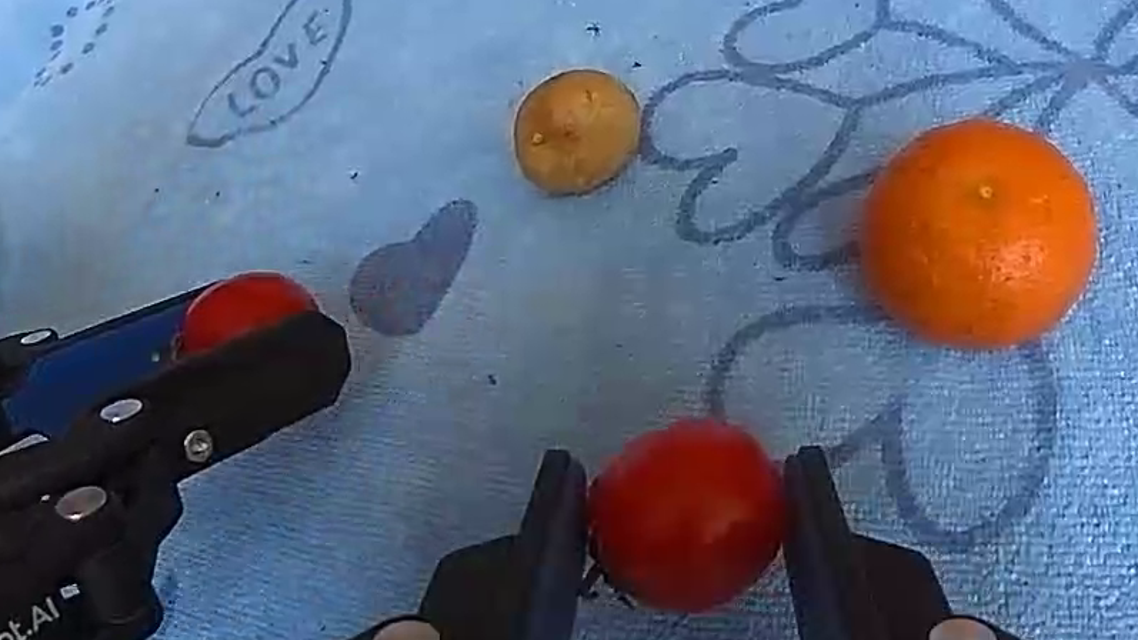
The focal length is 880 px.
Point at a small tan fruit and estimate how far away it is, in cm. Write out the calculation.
Pixel: (576, 125)
Edge pixels: (514, 132), (638, 132)
Size in the image = 638 - 514 = 124 px
Physical size ~ 2.7 cm
Depth = focal length * physical size / size in the image = 880 * 2.7 / 124 = 19.2 cm
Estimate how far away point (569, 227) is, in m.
0.19
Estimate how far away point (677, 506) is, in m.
0.11
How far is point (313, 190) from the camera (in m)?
0.23
